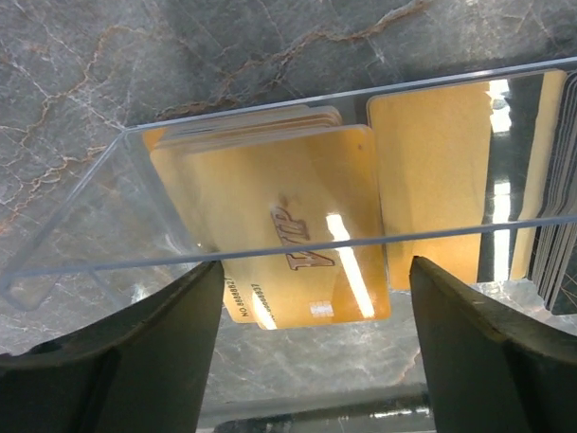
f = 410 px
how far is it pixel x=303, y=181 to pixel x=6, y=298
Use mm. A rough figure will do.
165 millimetres.
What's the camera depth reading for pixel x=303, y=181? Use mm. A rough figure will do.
126 millimetres.
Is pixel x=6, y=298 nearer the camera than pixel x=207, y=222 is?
No.
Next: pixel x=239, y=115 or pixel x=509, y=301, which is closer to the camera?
Pixel x=239, y=115.
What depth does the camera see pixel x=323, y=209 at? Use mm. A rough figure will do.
129 millimetres.
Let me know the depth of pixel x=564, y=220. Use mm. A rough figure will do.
118 millimetres.
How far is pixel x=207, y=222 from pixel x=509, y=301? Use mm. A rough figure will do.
138 millimetres.
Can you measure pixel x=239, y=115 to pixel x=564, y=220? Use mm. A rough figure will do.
104 millimetres.
